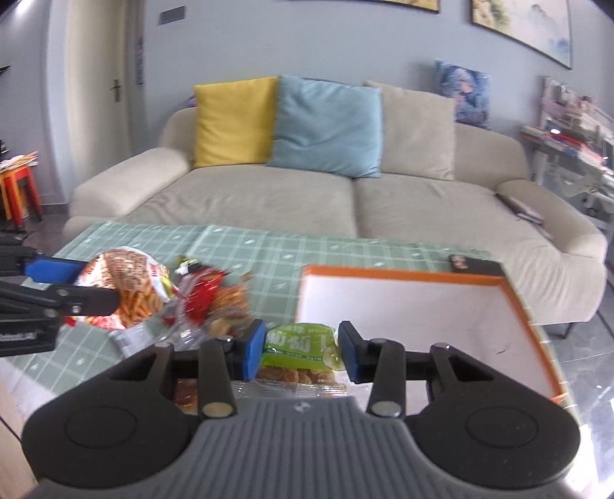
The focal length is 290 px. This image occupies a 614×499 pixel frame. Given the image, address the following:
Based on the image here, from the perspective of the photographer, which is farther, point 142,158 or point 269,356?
point 142,158

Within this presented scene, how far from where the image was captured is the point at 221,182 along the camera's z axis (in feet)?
3.125

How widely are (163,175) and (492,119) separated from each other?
1.687m

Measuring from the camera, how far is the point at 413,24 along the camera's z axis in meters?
1.017

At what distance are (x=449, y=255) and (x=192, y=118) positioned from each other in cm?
129.5

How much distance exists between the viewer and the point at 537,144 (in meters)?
1.131

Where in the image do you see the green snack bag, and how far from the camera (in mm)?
[301,342], 140 mm

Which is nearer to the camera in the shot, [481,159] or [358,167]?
[358,167]

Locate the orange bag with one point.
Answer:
(131,291)

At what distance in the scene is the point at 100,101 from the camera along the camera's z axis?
75.38 inches

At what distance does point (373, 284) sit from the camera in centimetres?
37.3

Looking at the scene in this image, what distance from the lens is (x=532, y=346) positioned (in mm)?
258

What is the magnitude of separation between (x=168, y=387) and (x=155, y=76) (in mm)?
1851

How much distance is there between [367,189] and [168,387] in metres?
0.939

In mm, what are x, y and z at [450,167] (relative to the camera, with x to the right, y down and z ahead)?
(637, -399, 1089)

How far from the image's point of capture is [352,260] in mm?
592

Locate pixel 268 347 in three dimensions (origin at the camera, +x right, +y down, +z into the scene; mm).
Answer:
(-17, 43, 137)

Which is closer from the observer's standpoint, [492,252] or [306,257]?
[306,257]

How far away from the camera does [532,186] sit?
1.024m
